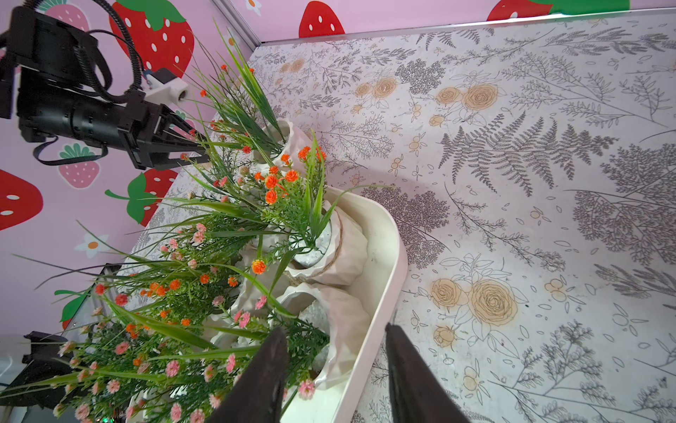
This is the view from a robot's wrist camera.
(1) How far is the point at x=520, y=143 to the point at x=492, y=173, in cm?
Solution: 4.3 cm
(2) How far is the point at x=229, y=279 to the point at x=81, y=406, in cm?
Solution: 14.8 cm
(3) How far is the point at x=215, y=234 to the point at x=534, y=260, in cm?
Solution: 31.2 cm
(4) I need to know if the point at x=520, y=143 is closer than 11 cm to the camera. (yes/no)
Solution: no
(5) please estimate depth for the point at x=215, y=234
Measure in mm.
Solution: 237 mm
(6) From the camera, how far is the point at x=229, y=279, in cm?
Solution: 24.8 cm
